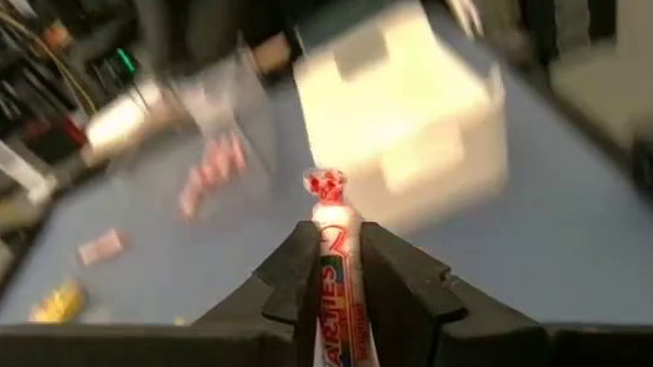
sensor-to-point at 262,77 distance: 619 millimetres
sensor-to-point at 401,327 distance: 76 millimetres
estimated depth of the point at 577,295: 233 millimetres
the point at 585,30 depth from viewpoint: 605 millimetres
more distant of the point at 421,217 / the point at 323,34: the point at 323,34
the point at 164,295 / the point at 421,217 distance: 263 millimetres
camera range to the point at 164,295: 396 millimetres
